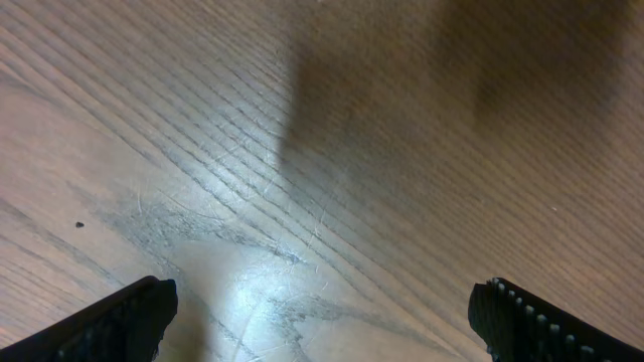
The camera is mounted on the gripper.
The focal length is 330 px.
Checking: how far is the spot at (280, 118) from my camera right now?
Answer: Roughly 15.4 cm from the viewpoint.
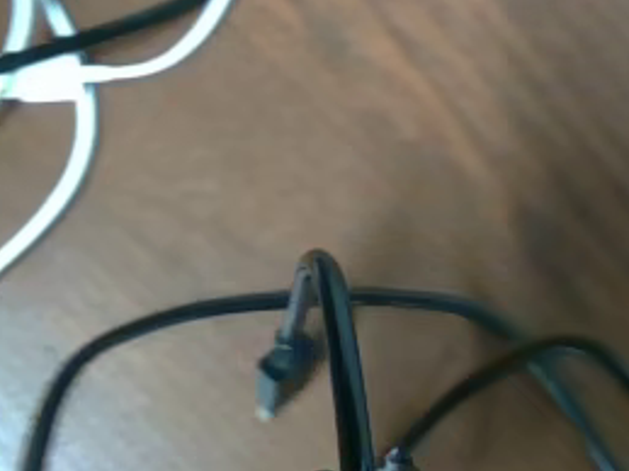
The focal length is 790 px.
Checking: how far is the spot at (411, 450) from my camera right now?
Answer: Roughly 21.2 cm from the viewpoint.
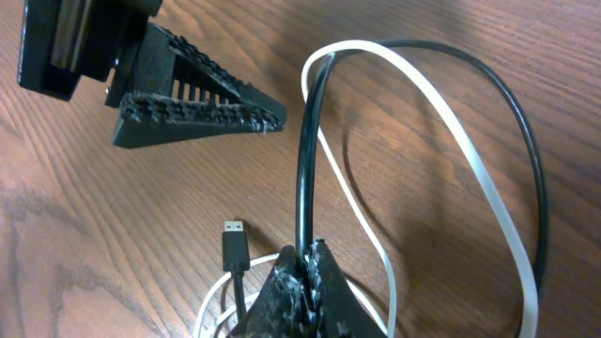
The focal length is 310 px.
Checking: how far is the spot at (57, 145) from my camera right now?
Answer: Roughly 27.2 cm from the viewpoint.
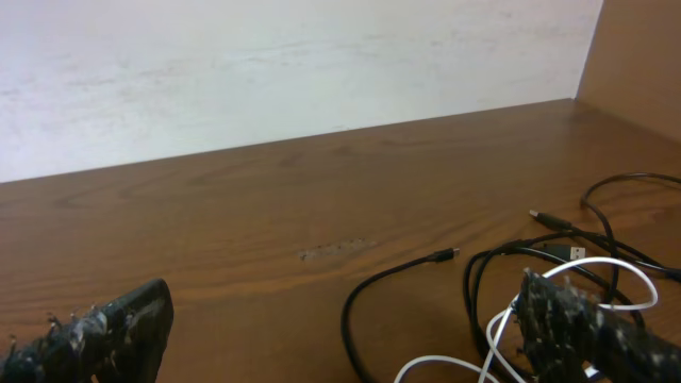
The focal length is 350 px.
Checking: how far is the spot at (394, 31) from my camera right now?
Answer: Roughly 55.0 cm from the viewpoint.
